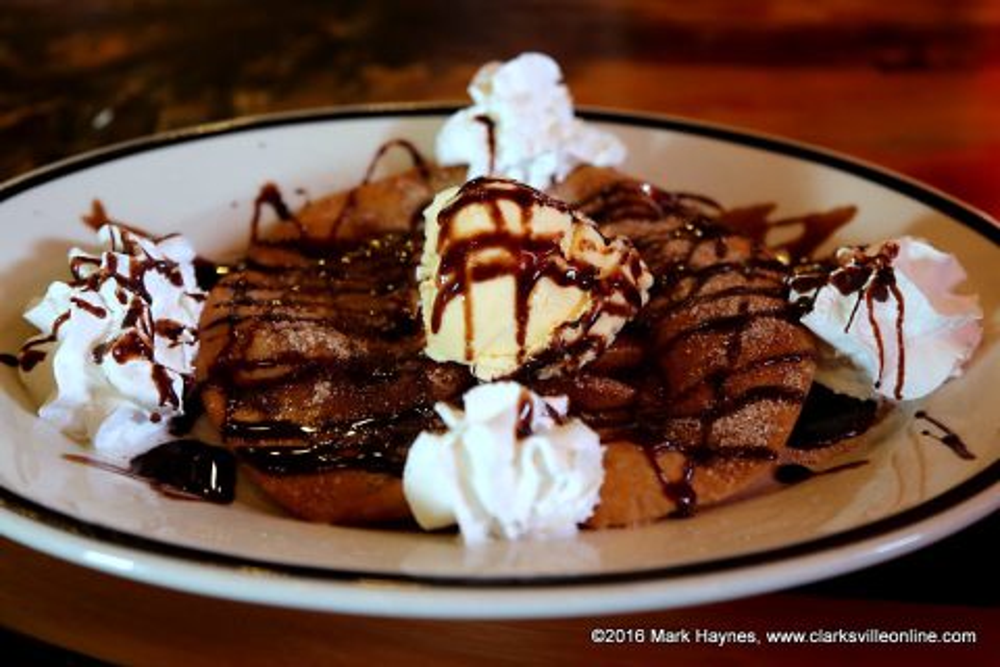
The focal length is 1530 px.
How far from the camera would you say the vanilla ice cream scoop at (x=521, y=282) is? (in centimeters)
Approximately 41.5 centimeters.
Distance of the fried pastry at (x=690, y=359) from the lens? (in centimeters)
The depth is 42.1 centimeters.
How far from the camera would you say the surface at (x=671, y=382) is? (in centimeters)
41.7 centimeters from the camera.
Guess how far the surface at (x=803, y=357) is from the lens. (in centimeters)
Roughly 42.0 centimeters from the viewpoint.
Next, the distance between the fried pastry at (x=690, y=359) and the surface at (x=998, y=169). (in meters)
Around 0.209 meters, point to point.
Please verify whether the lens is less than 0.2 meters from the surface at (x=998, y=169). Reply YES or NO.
NO
